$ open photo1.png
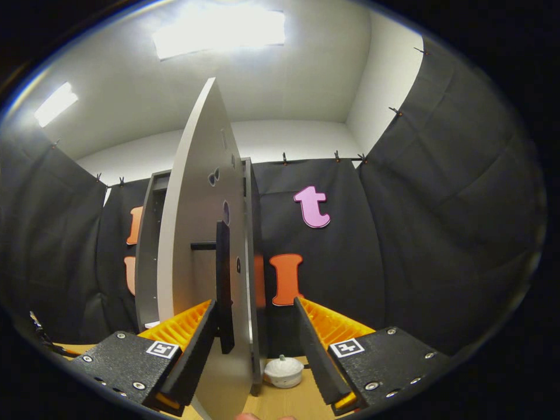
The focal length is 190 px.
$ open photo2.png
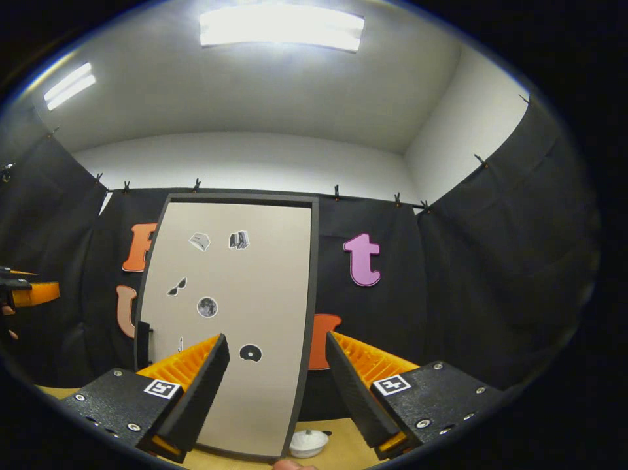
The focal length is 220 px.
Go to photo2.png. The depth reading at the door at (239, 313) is 29.9 cm.
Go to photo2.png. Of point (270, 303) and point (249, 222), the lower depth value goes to point (270, 303).
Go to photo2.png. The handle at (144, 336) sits 22.9 cm from the camera.
